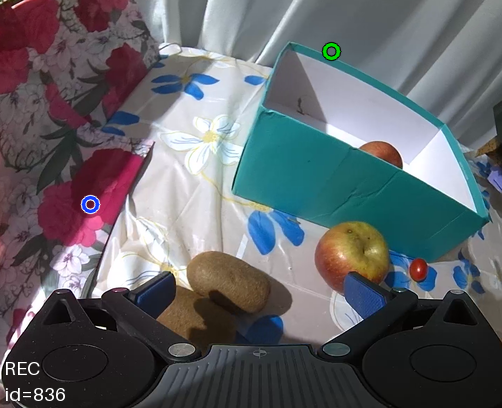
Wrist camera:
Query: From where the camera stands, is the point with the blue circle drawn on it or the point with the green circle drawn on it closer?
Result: the point with the blue circle drawn on it
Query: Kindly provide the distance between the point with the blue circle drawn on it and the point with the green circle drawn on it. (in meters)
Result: roughly 0.50 m
